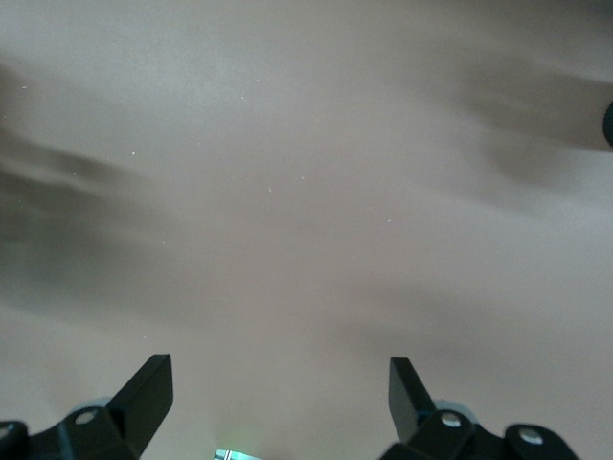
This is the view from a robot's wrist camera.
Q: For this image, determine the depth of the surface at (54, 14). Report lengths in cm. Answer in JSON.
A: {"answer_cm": 53.8}
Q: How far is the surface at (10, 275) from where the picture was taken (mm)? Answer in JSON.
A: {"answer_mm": 619}
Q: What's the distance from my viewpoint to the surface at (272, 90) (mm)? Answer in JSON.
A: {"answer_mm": 548}
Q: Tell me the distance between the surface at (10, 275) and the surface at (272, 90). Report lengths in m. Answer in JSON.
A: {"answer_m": 0.537}
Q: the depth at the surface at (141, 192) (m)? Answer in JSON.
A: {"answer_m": 0.584}
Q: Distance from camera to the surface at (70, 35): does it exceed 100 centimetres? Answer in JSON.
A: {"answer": false}
